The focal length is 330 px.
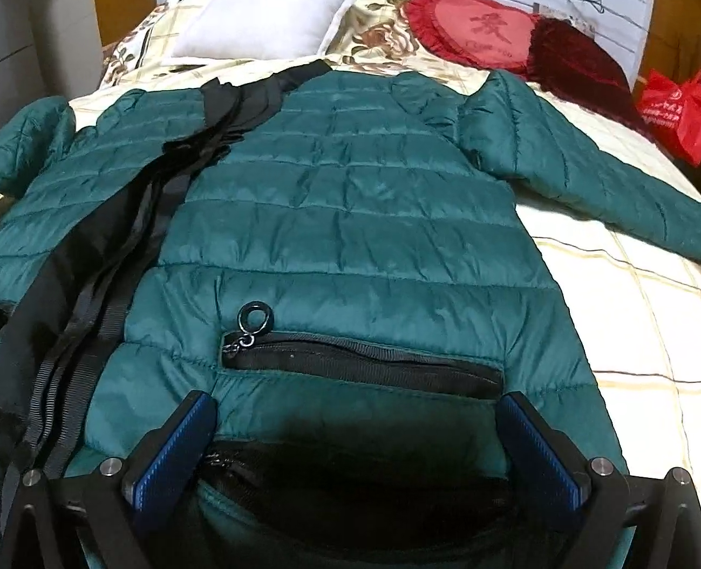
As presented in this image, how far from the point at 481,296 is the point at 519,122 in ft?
0.571

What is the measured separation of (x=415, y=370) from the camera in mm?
109

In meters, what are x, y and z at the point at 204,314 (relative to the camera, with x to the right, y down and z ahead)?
(-0.058, 0.011, 0.122)

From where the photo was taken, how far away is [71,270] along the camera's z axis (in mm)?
126

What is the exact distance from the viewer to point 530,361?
112 mm

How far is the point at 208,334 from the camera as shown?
4.64 inches

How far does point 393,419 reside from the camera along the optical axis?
99 millimetres

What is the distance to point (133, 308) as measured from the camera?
12.1 centimetres

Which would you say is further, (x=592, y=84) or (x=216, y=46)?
(x=592, y=84)

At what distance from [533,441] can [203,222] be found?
0.168m

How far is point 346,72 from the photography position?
1.122 feet

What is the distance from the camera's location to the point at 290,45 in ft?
1.912

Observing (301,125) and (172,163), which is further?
(301,125)

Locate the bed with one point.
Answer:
[672, 349]

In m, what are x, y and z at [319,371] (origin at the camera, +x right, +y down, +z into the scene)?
(-0.010, 0.029, 0.109)

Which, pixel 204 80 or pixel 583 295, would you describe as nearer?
pixel 583 295

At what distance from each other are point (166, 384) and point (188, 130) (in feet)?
0.796

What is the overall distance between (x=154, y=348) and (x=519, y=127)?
270mm
